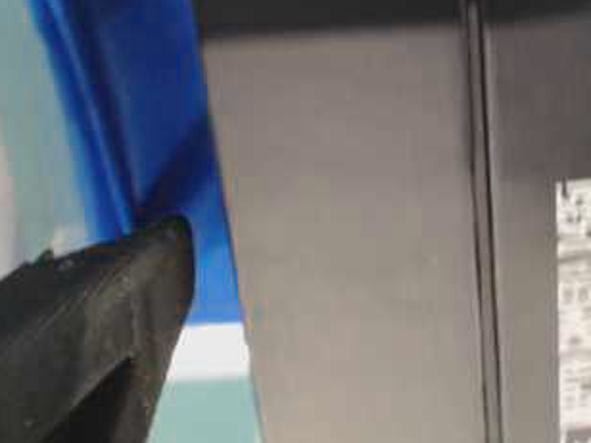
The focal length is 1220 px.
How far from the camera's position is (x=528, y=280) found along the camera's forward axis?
0.152 metres

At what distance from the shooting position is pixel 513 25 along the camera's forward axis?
13.5cm

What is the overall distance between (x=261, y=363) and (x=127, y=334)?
25 mm

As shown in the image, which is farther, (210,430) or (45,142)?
(210,430)

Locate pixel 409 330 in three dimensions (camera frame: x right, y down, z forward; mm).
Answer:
(15, 14, 156)

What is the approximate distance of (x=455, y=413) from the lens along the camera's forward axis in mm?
163

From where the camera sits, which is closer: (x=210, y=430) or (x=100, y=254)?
(x=100, y=254)

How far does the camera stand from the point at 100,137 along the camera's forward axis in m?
0.227

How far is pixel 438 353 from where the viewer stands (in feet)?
0.519

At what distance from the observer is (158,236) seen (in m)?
0.153

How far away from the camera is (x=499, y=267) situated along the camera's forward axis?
0.497 ft

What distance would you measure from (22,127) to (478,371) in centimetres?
8.6

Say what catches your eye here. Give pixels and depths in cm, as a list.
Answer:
- box (423, 171): 14.5 cm

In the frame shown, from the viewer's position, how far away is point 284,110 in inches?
5.55

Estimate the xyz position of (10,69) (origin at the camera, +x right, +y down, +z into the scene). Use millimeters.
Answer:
(-44, -24, 195)

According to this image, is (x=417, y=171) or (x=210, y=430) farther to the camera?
(x=210, y=430)

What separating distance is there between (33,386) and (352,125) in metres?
0.048
